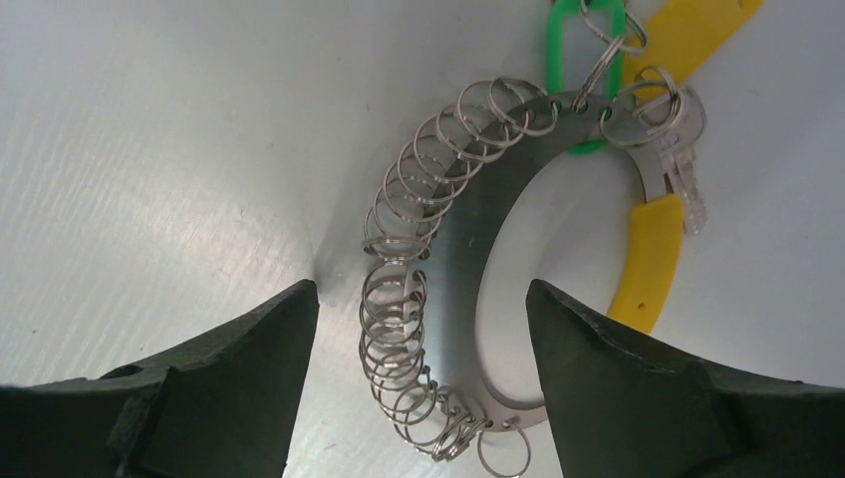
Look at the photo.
<question>Suppose the yellow tag at x=691, y=27 got nudged directly away from the green tag at x=564, y=52. Would it move to the right or left in the image?</question>
<answer>right</answer>
<question>After applying np.flipud to the image, which would appear lower, the yellow strip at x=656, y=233 or the green tag at x=564, y=52?</question>
<answer>the green tag</answer>
<question>Seen from the camera, is the motion right or left when the hand shifts sideways from where the green tag at x=564, y=52 is to where the yellow tag at x=691, y=27 is?</question>
<answer>right</answer>
<question>If rows were numbered upward starting from the bottom edge, which of the yellow tag at x=691, y=27 or the yellow strip would be in a higher-numbered row?</question>
<answer>the yellow tag</answer>
<question>Suppose a fan blew on the yellow strip from the side that faces away from the centre of the picture. Which way would it get pushed, right or left?</question>
<answer>left</answer>
<question>If the yellow strip were slid right in the camera's view with the gripper held still, would the two get closer?</question>
<answer>no</answer>
